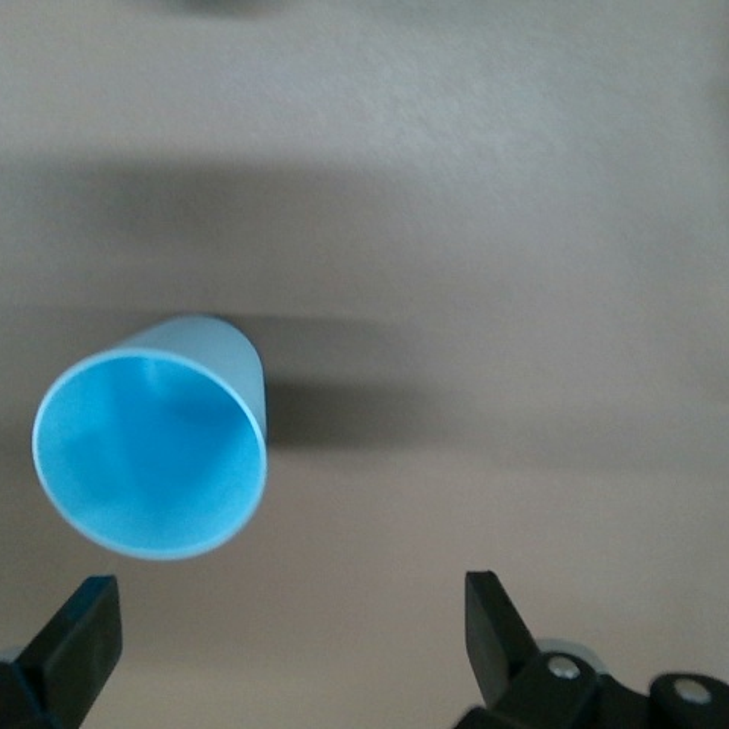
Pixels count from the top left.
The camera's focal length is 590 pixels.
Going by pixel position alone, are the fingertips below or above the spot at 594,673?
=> Above.
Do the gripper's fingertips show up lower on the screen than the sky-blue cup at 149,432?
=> Yes.
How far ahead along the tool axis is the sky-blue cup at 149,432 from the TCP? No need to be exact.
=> About 95 millimetres.
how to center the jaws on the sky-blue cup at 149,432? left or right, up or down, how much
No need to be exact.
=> Left by 68 millimetres, up by 21 millimetres.
